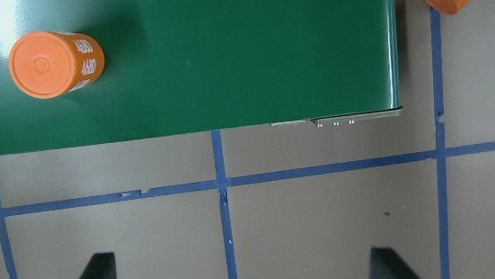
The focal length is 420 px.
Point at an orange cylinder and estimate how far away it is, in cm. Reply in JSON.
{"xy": [52, 64], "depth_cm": 29.2}
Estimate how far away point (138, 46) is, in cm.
35.9
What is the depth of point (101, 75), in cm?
36.2
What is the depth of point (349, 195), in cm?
45.7
